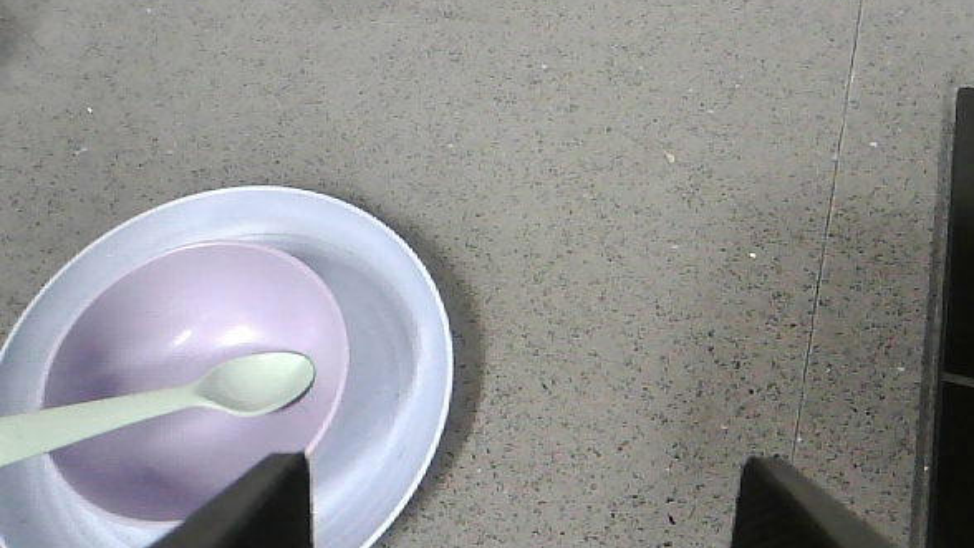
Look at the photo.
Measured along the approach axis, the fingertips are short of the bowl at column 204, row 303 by two hundred eighty-four millimetres.
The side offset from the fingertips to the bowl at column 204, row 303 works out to one hundred fifty-nine millimetres left.
